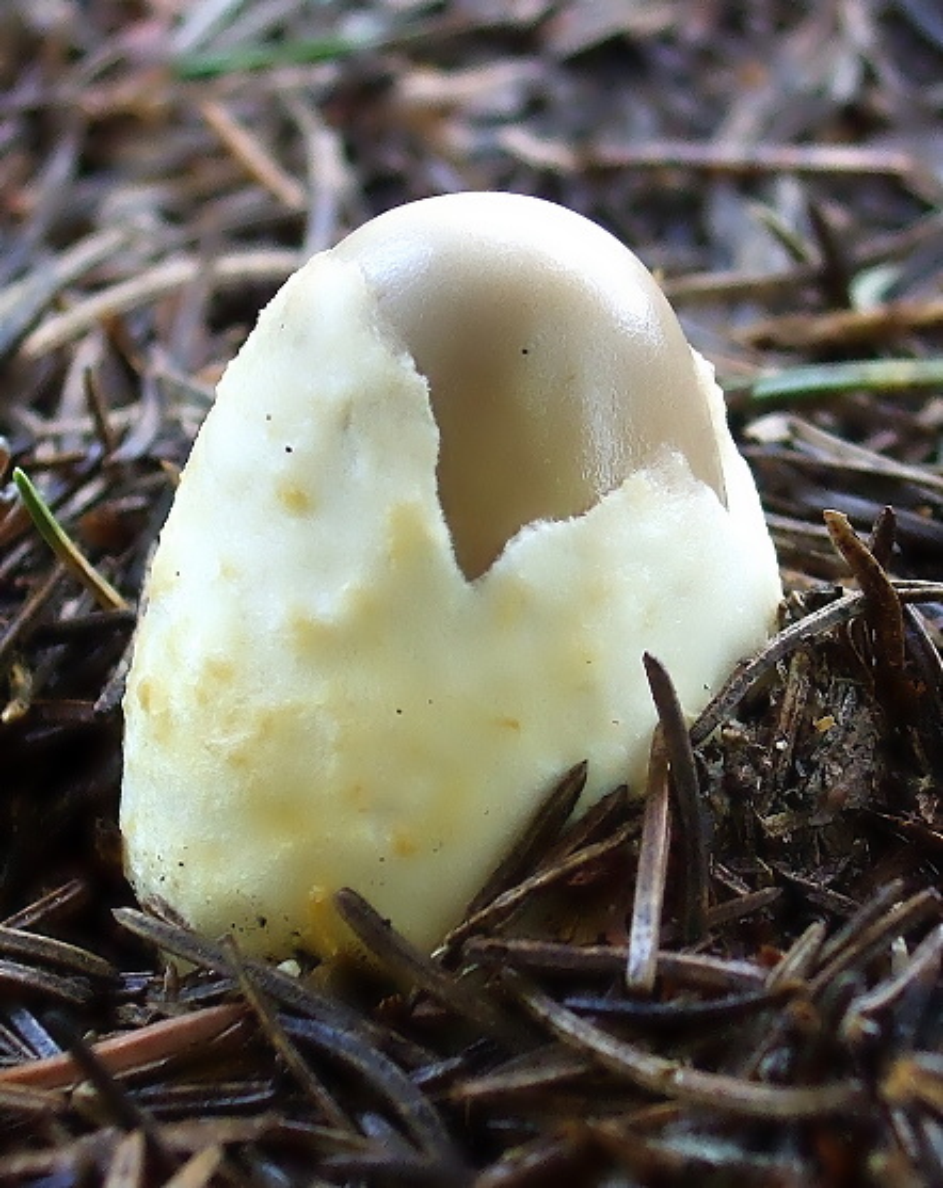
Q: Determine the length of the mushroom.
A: 4.7 cm
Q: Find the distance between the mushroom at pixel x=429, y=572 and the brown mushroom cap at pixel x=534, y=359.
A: 1.4 cm
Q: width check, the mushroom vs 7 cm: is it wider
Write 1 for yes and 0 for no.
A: 0
